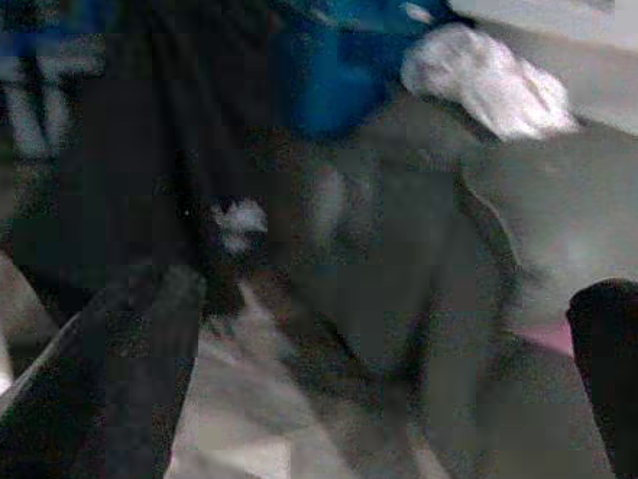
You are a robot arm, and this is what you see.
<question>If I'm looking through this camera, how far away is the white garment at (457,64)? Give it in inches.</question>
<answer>31.4</answer>
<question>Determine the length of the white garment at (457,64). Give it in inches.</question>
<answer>10.2</answer>
